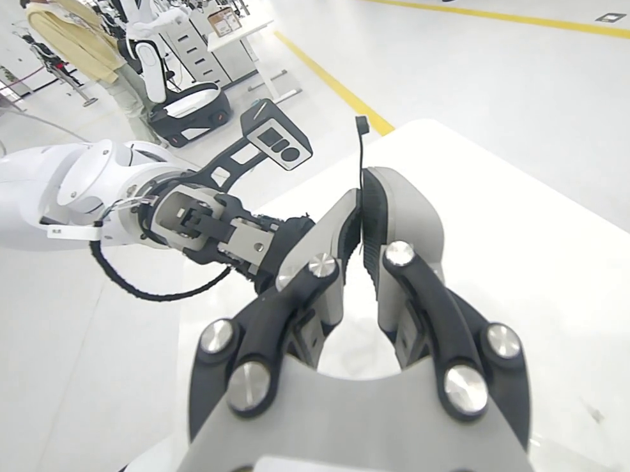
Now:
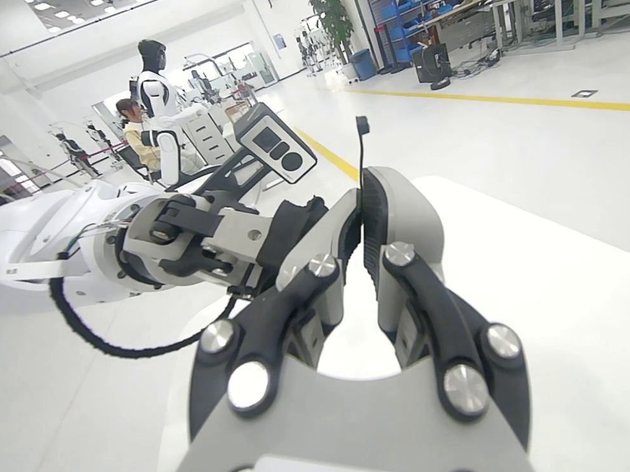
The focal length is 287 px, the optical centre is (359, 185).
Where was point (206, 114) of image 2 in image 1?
[186, 20]
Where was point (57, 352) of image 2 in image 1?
[76, 257]
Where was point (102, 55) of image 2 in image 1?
out of view
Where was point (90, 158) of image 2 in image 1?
[67, 65]
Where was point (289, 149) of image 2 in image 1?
moved
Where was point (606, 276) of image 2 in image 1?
[570, 236]
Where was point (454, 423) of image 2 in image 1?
on the gripper
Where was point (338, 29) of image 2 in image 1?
out of view
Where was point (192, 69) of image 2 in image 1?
out of view
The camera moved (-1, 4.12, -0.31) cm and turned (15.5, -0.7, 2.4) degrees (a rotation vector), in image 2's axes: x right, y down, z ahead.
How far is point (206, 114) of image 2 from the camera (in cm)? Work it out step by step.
Match in image 1: (186, 20)
Lens distortion: small
With the camera's turn undone = (186, 20) rotated by (-15.5, 0.7, -2.4) degrees = (204, 118)
Shift in y = 118 − 114 = 4 px, too small to triangulate
Estimated depth ≈ 284.6 cm
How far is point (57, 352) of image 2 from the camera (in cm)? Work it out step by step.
Match in image 1: (76, 257)
Lens distortion: small
With the camera's turn undone = (76, 257) rotated by (-15.5, 0.7, -2.4) degrees = (55, 360)
Shift in y = 360 − 352 = 8 px, too small to triangulate
Estimated depth ≈ 183.3 cm
